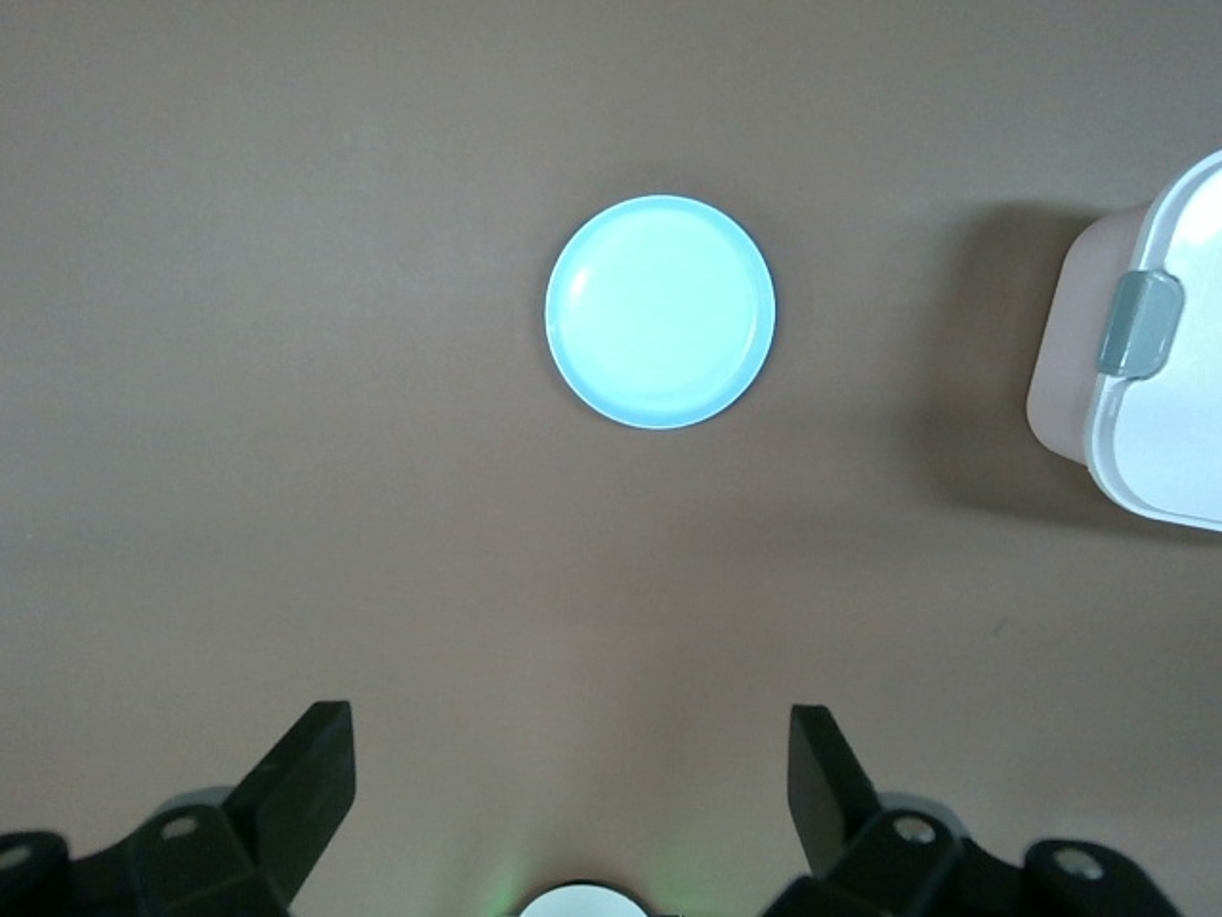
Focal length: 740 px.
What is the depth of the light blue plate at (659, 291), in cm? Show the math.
Physical span ≈ 18.7 cm
Opposite edges: (660, 195), (660, 428)
Apparent span = 428 − 195 = 233 px
Depth = focal length × physical span ÷ apparent span = 740 × 18.7 ÷ 233 = 59.4 cm
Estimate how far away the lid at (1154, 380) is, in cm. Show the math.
Physical span ≈ 20.0 cm
Opposite edges: (1154, 203), (1154, 516)
Apparent span = 516 − 203 = 313 px
Depth = focal length × physical span ÷ apparent span = 740 × 20.0 ÷ 313 = 47.3 cm
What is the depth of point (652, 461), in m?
0.642
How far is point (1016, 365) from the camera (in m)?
0.618
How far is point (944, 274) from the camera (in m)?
0.605
